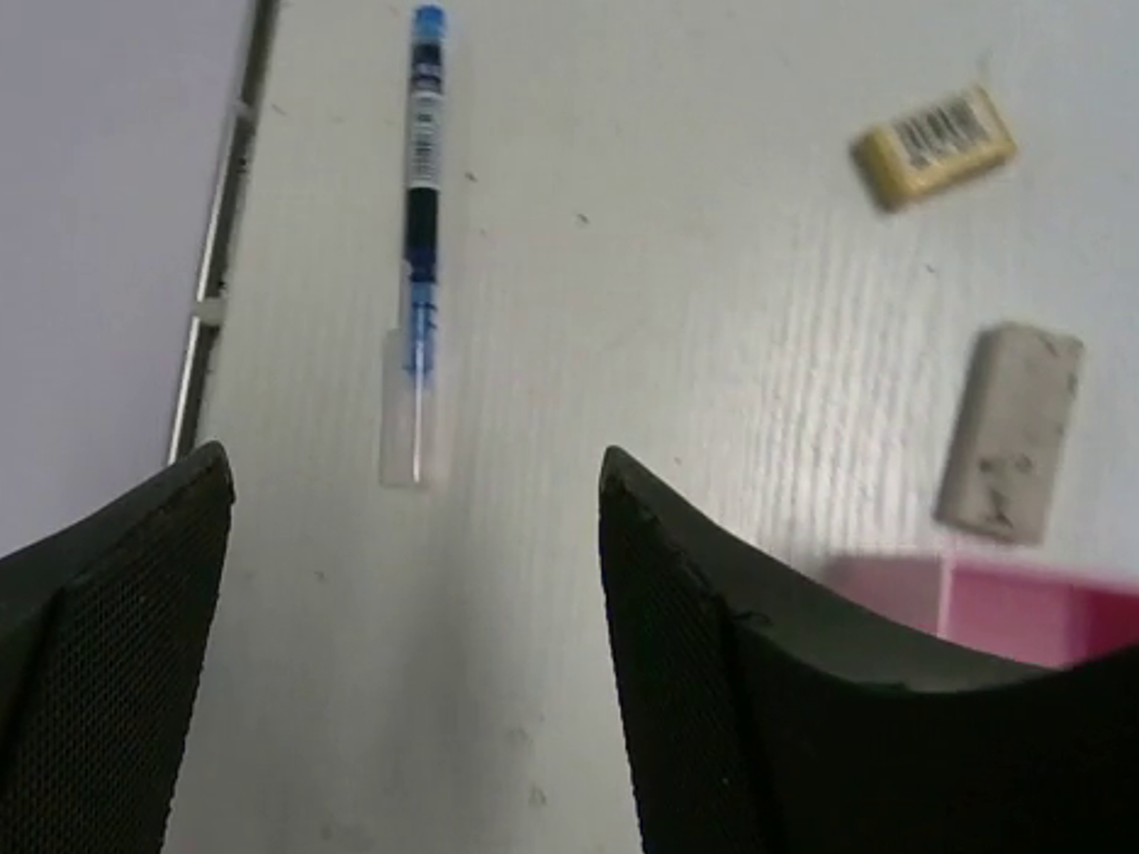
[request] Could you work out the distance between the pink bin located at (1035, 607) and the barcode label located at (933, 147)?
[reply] 12.1 centimeters.
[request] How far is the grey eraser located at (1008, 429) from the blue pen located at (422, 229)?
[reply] 16.2 centimeters.
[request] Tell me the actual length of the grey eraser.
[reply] 5.5 centimeters.
